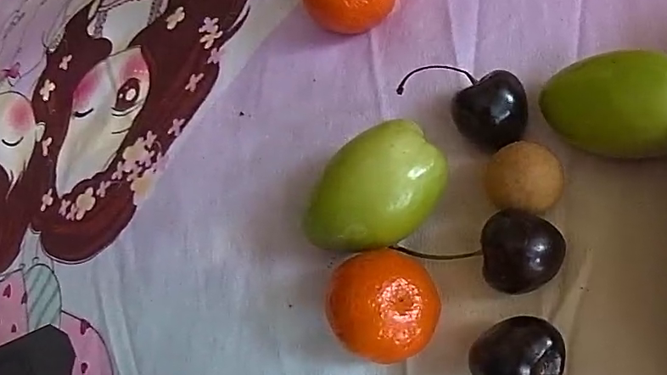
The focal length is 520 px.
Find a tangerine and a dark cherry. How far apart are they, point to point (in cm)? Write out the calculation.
Tangerine: pixel (383, 304), depth ≈ 16.3 cm
Dark cherry: pixel (519, 354), depth ≈ 15.2 cm
Gap in the image plane ≈ 4.4 cm
Depth gap = 16.3 - 15.2 = 1.1 cm
Total distance = √(gap in the image plane² + depth gap²) = √(4.4² + 1.1²) = 4.5 cm
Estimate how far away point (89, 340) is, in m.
0.23
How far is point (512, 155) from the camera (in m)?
0.17
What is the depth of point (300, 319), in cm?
19.6
